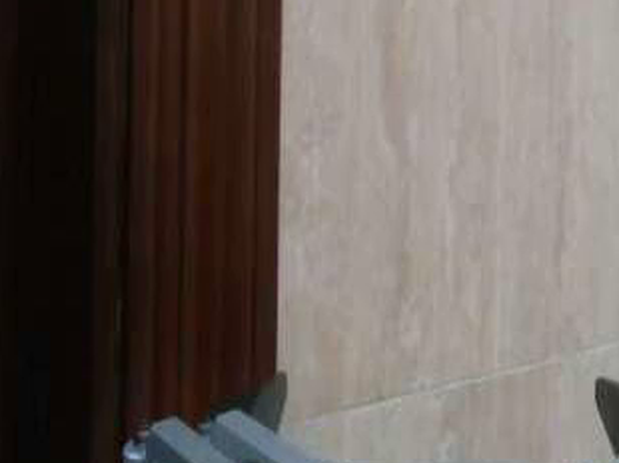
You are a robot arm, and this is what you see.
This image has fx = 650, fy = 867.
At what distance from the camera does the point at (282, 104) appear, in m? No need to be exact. approx. 0.34m
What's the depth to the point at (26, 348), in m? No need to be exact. approx. 0.31m
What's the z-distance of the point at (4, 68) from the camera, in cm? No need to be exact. approx. 31cm
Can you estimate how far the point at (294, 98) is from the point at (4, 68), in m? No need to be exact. approx. 0.13m
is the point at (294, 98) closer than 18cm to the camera no
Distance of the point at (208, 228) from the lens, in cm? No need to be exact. approx. 30cm
